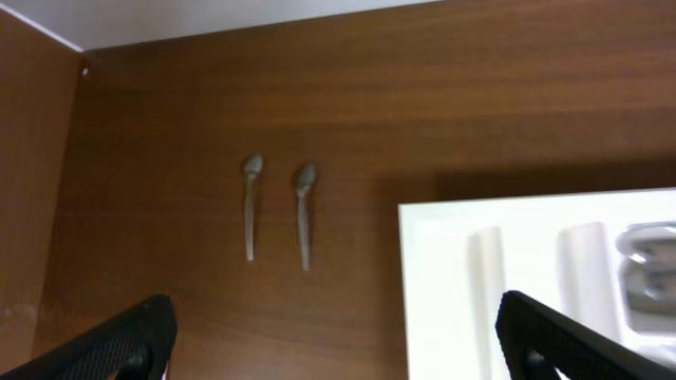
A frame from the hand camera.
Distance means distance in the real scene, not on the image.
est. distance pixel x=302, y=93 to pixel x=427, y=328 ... 320 mm
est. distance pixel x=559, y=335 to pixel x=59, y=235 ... 676 mm
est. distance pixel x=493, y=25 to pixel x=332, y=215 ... 289 mm
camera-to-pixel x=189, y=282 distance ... 455 mm
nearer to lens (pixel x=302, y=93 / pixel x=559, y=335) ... pixel x=559, y=335
